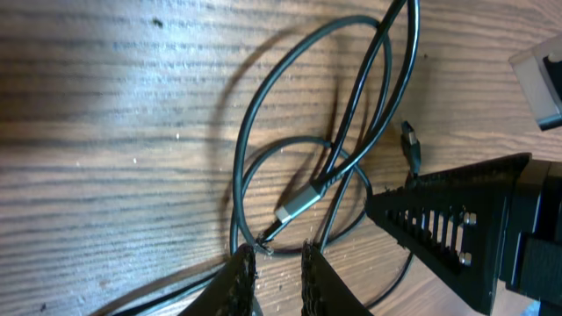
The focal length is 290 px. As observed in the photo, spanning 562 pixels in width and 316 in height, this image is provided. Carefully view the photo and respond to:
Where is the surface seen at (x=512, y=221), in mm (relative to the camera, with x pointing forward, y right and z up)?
(124, 101, -28)

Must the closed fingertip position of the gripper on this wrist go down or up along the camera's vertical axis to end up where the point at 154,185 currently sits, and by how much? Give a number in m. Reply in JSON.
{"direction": "up", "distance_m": 0.022}

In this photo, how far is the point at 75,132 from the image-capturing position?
101 mm

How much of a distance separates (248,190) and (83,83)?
84 millimetres

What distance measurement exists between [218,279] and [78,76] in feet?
0.276

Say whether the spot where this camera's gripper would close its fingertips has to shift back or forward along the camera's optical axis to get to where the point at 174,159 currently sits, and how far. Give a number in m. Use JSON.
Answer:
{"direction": "forward", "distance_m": 0.028}

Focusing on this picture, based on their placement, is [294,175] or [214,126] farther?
[294,175]

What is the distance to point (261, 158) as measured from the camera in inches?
5.75

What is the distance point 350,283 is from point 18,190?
0.216m

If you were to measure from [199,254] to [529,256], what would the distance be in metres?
0.155

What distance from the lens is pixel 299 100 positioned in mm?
150

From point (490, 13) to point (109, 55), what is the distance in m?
0.275

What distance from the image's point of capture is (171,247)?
0.134m

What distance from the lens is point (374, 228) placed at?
22.3cm

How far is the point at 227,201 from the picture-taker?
0.472 feet

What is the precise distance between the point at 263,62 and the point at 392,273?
8.90 inches

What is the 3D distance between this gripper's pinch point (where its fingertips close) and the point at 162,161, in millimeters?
64

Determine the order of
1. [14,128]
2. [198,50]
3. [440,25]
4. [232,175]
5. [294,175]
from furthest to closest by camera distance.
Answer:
[440,25], [294,175], [232,175], [198,50], [14,128]

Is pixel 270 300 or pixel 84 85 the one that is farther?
pixel 270 300

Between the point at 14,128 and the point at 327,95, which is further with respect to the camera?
the point at 327,95

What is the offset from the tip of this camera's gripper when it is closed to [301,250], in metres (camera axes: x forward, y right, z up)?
(0.089, 0.014, -0.026)

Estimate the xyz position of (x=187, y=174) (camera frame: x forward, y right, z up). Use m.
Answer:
(0.128, -0.042, -0.007)

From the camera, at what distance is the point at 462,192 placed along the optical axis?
13.9 cm

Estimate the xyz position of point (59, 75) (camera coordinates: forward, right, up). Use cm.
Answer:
(9.4, -7.4, 2.8)

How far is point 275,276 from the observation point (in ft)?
0.583

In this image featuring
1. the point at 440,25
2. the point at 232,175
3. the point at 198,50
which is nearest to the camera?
the point at 198,50

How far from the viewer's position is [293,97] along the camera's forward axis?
0.484ft
